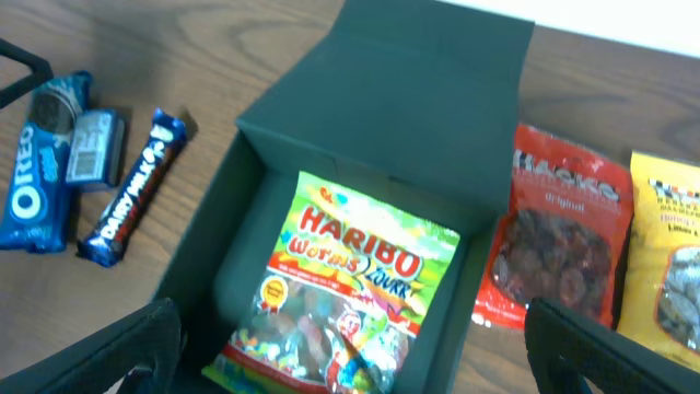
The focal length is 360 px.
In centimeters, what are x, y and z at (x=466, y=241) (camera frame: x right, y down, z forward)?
(9.7, 3.7, 28.7)

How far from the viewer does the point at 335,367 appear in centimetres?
26.0

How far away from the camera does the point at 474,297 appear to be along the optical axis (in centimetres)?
22.4

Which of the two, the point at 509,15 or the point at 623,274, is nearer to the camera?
the point at 623,274

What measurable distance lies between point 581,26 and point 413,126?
23.3cm

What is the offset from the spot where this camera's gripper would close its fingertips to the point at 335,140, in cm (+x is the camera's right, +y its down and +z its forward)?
(-0.8, -7.5, 16.7)

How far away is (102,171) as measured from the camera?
32.6 cm

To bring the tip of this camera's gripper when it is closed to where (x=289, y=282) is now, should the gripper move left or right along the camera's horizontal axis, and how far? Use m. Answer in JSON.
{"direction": "left", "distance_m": 0.046}

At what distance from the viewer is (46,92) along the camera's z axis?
0.335 m

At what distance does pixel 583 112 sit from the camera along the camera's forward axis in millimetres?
332

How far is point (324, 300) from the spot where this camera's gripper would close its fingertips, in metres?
0.186

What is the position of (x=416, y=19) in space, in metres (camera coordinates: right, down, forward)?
(0.074, -0.188, 0.377)

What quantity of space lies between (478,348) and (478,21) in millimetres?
319

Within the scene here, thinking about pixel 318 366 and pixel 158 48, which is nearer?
pixel 318 366

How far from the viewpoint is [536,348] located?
0.289 feet

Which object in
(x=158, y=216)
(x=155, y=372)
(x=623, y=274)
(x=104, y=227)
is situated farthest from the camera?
(x=158, y=216)

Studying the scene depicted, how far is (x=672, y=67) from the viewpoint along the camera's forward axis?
1.114 ft

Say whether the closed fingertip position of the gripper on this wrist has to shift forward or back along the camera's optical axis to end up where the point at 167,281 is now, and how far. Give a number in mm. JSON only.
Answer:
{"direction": "forward", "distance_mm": 140}

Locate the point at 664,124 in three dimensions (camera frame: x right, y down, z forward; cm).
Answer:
(29.1, -6.5, 32.2)

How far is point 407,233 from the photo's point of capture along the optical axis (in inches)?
11.51

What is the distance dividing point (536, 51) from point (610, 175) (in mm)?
145

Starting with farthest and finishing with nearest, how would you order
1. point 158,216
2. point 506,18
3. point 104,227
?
point 506,18 → point 158,216 → point 104,227

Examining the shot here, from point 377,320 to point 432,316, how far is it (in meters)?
0.045

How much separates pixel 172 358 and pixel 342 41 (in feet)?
1.140

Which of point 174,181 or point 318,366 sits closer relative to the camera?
point 318,366

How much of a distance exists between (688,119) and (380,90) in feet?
0.931

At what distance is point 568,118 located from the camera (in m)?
0.331
